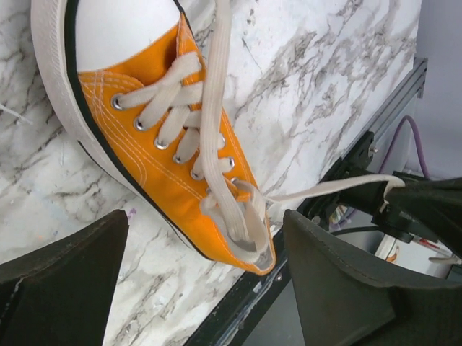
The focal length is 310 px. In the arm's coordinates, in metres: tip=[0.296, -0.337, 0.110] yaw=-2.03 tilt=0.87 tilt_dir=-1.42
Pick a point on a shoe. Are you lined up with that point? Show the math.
Shoe: pixel (134, 89)
Spot straight below the gripper: (137, 178)
Gap right in the picture ≈ -0.003 m
Gap up in the picture ≈ 0.054 m
Picture right, in the arm's axes = (cos(yaw), sin(yaw)) = (cos(-2.03), sin(-2.03)) = (-0.443, -0.896)
Picture up, in the arm's axes = (-sin(yaw), cos(yaw)) = (0.896, -0.443)
Move = gap right · picture right + gap up · picture up = -0.003 · (-0.443, -0.896) + 0.054 · (0.896, -0.443) = (0.050, -0.021) m
New position = tip + move = (0.296, -0.337) + (0.050, -0.021) = (0.346, -0.358) m
Distance to move = √(0.050² + (-0.021)²) = 0.054 m
Lined up (within 0.02 m)? 0.054 ≥ 0.02, so no
